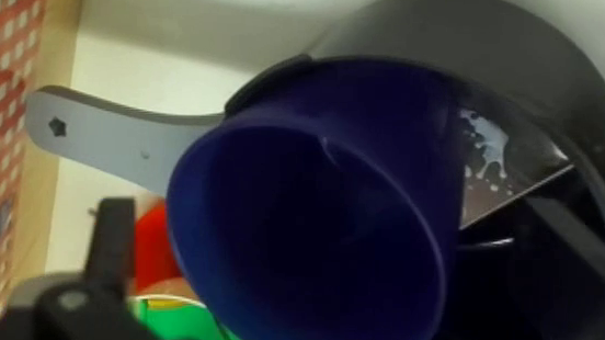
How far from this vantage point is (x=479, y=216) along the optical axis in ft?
0.900

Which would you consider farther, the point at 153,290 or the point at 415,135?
the point at 153,290

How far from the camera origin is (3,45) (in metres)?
0.231

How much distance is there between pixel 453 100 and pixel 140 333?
150mm

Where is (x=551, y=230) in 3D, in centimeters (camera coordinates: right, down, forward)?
(4.4, 1.1, 15.5)

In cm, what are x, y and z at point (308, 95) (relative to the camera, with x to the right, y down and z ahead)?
(0.1, -1.9, 21.0)

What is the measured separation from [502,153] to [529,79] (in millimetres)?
49

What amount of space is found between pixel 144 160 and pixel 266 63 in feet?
0.261

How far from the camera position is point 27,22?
247 millimetres

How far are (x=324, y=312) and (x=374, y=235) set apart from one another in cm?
3.6

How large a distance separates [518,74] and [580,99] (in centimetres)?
2.7

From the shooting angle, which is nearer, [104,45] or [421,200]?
[421,200]

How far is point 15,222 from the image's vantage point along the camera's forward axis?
11.87 inches

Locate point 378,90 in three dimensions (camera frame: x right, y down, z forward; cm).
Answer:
(1.9, -2.1, 21.3)

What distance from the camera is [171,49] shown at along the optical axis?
12.51 inches

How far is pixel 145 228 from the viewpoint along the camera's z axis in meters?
0.321

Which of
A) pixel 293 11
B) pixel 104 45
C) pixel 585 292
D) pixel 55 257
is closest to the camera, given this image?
pixel 585 292

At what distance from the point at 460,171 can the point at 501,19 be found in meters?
0.052

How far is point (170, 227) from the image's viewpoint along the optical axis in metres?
0.225

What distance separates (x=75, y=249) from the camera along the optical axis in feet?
1.224

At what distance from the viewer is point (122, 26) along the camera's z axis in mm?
319

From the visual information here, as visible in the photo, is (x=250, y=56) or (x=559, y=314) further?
(x=250, y=56)

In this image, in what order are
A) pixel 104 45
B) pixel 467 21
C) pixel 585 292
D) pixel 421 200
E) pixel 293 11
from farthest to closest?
1. pixel 104 45
2. pixel 293 11
3. pixel 467 21
4. pixel 421 200
5. pixel 585 292
